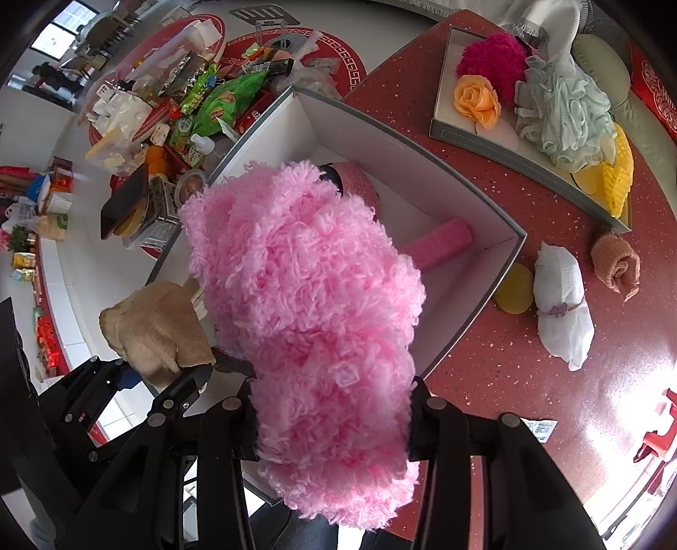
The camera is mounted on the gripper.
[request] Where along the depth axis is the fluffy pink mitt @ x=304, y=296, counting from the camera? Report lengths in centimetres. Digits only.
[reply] 7.3
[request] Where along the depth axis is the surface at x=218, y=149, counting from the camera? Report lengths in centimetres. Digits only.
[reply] 40.4
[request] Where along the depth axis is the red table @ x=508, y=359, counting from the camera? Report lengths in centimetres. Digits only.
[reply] 21.6
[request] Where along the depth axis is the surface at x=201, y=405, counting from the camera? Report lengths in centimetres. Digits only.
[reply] 21.6
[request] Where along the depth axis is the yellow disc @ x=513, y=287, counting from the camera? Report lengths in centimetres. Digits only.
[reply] 20.8
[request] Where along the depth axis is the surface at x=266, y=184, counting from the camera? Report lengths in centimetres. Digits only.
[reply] 8.1
